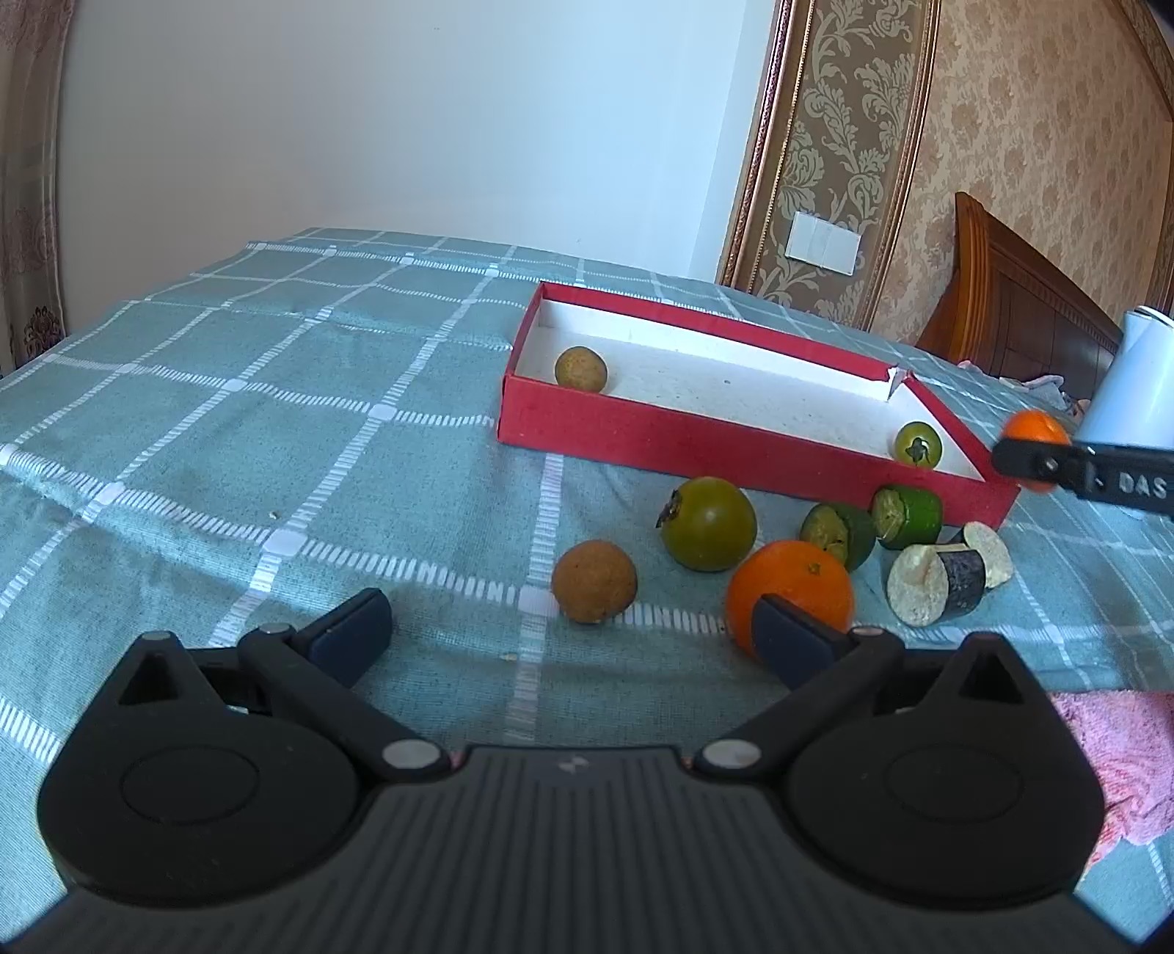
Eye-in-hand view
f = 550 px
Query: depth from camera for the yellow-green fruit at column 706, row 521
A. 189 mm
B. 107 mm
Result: A
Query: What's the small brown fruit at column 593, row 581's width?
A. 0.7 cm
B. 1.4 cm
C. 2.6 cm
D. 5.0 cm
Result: C
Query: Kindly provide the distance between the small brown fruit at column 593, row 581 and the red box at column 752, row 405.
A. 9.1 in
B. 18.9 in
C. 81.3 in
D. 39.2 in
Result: A
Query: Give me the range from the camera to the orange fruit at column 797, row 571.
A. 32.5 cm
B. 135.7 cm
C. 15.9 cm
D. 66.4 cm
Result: C
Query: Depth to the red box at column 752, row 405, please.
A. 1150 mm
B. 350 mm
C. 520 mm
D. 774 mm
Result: B
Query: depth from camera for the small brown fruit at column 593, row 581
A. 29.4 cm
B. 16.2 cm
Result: B
